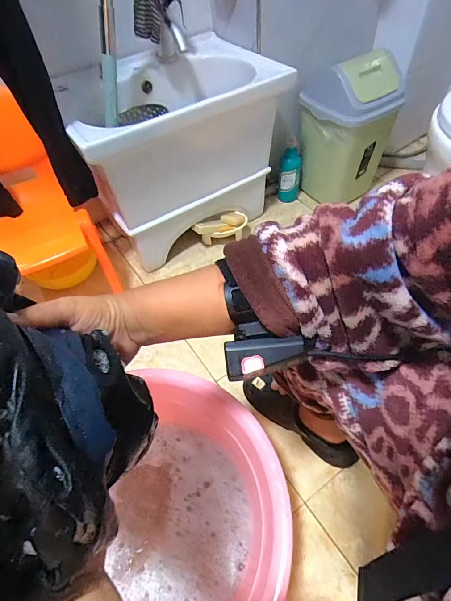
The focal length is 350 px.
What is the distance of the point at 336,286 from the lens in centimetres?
27.0

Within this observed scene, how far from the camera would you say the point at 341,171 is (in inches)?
50.20

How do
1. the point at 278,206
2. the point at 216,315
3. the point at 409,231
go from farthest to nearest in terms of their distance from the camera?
1. the point at 278,206
2. the point at 216,315
3. the point at 409,231

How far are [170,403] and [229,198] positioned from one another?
65.9 centimetres

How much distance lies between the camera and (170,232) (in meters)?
1.043

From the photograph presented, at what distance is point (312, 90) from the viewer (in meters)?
0.972

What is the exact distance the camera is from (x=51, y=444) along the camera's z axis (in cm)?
18.5

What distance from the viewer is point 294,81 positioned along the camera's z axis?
892 mm

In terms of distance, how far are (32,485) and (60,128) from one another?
76.3 cm

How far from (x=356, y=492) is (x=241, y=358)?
0.560m

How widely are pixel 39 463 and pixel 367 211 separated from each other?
0.265 metres

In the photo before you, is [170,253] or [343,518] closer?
[343,518]

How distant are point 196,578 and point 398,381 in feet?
1.660

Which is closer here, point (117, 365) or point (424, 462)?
point (117, 365)

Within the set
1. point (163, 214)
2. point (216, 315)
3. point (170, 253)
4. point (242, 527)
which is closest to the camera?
point (216, 315)

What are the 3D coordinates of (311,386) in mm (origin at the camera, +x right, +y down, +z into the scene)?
(98, 99, 396)

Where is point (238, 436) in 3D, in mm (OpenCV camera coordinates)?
(23, 251, 637)

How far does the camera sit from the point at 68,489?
0.177m

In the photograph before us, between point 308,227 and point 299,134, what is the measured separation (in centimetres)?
96.9

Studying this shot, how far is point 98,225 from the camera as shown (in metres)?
1.238

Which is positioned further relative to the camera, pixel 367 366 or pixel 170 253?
pixel 170 253

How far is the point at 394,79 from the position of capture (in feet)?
3.404

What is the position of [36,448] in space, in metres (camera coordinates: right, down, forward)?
(-0.097, 0.076, 0.178)
